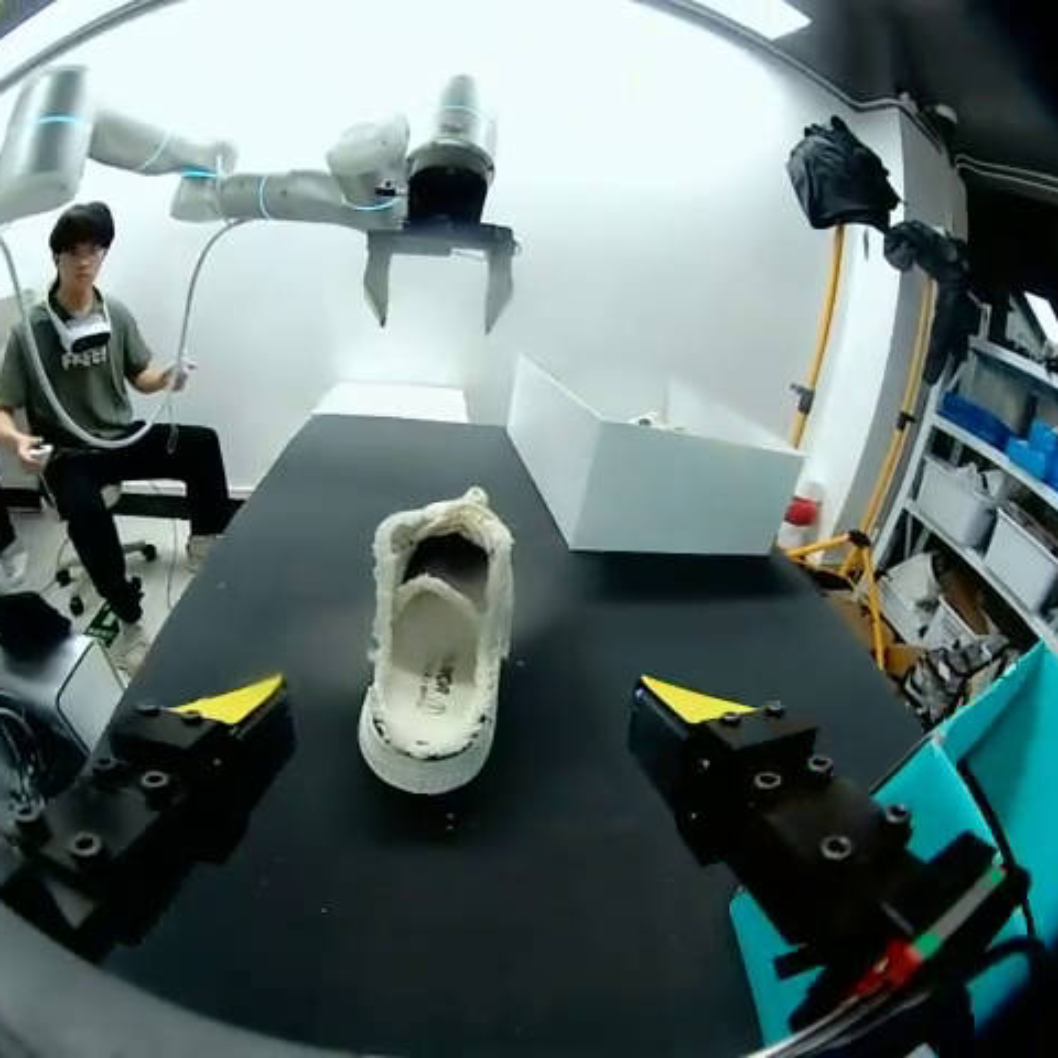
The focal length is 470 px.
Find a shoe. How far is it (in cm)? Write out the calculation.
Pixel: (430, 583)
Edges: (375, 634), (507, 646)
Size in the image = √((507 - 375)² + (646 - 634)²) = 133 px
True size ≈ 7.4 cm
Distance = focal length × true size / size in the image = 470 × 7.4 / 133 = 26.2 cm
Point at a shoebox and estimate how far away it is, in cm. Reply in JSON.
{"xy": [642, 463], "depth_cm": 43.2}
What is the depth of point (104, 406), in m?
1.04
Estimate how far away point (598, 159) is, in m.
1.19
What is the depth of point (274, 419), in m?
1.66
